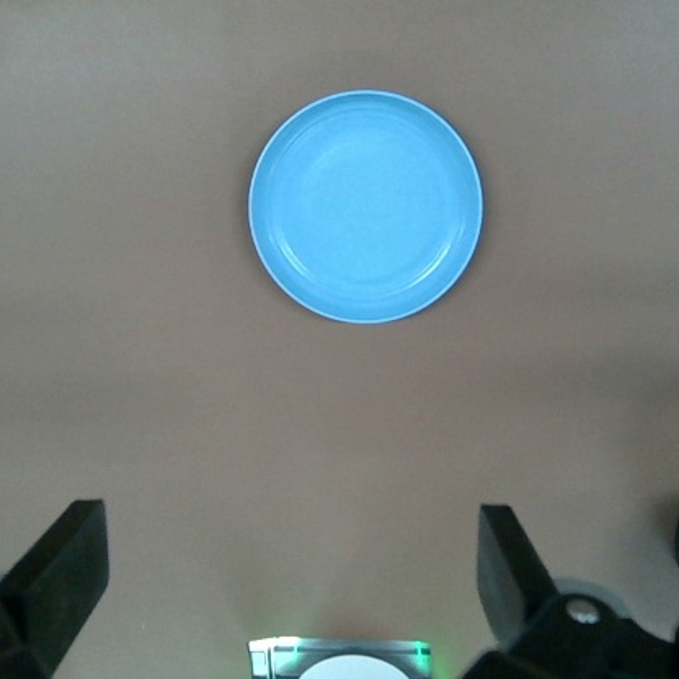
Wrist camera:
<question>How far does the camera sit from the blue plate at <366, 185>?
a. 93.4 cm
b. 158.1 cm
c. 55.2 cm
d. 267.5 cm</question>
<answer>c</answer>
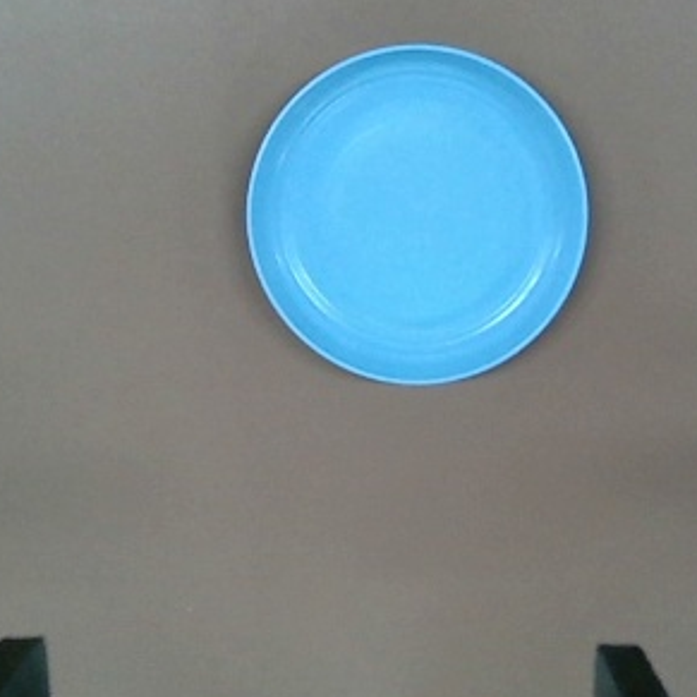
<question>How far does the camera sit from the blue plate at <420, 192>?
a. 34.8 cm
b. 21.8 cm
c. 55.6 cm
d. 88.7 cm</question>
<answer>c</answer>
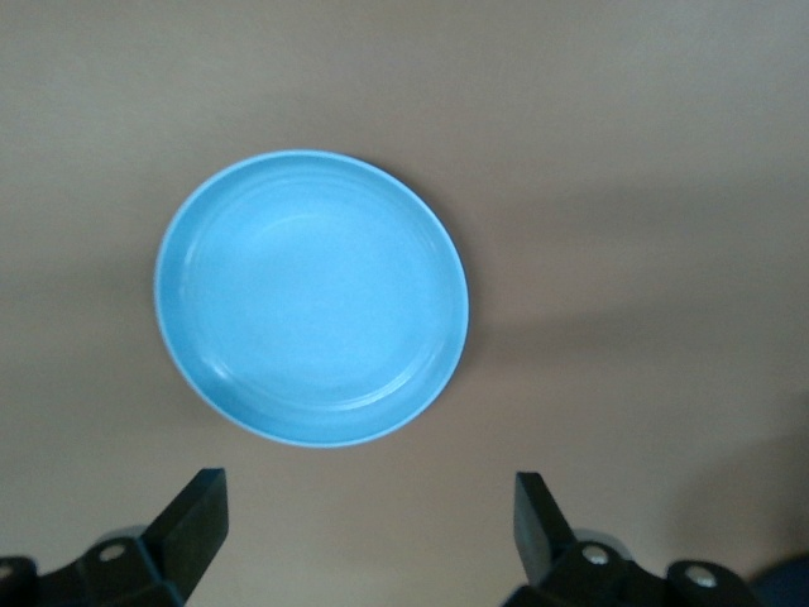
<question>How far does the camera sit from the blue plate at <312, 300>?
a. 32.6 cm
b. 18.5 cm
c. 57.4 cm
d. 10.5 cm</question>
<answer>a</answer>
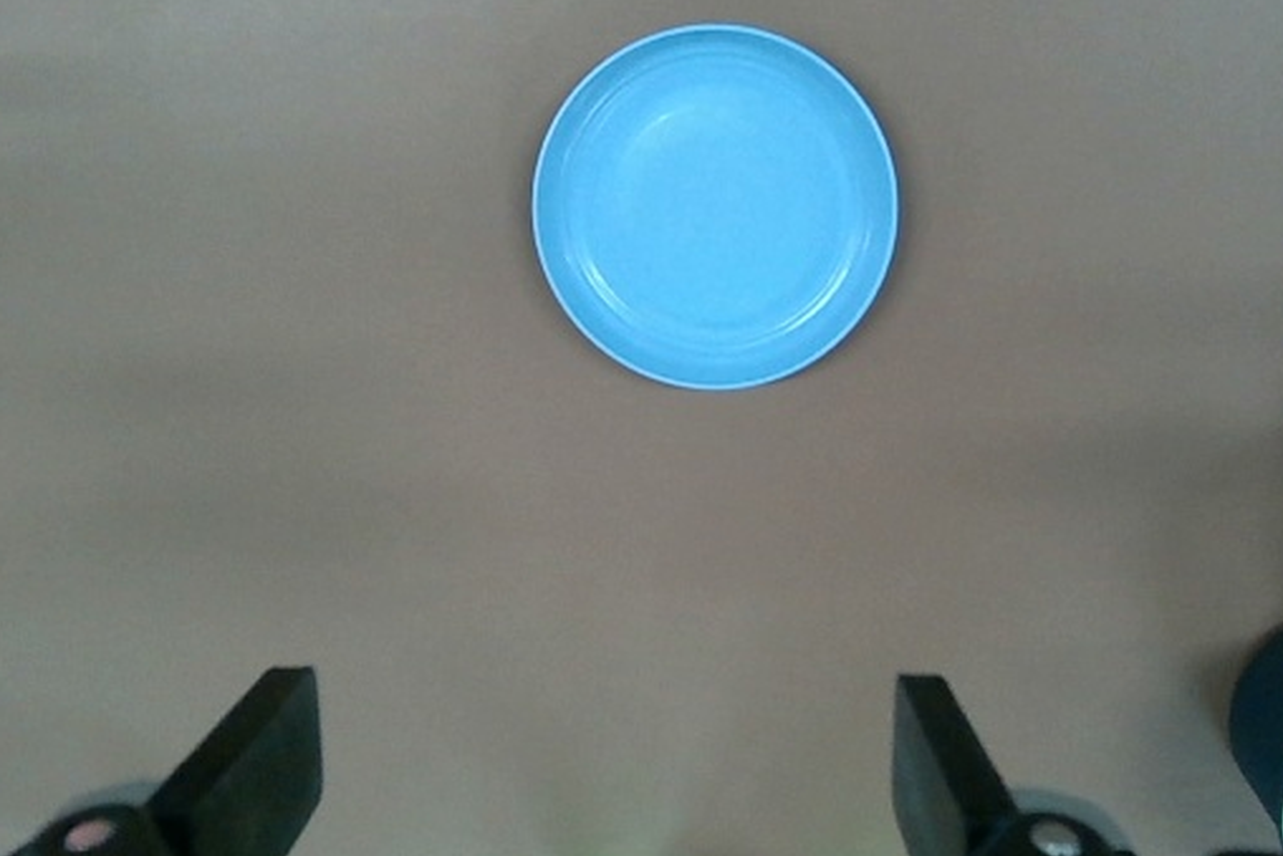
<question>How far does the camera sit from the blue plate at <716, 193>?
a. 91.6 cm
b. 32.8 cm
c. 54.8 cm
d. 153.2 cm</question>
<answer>c</answer>
